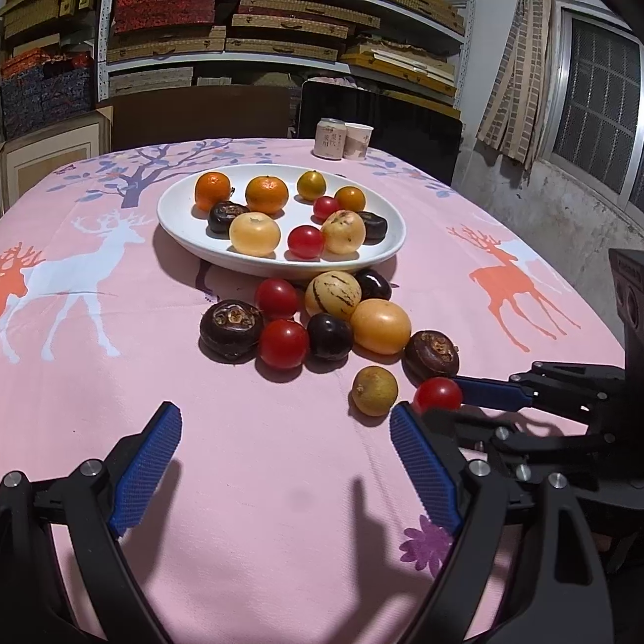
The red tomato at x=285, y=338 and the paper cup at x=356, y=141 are 604 mm apart.
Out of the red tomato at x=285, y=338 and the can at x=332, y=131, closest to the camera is the red tomato.
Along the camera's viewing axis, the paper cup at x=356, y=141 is 578 mm out.
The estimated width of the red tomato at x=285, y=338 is 29 mm.
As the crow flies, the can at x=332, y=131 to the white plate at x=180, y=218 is 441 mm.
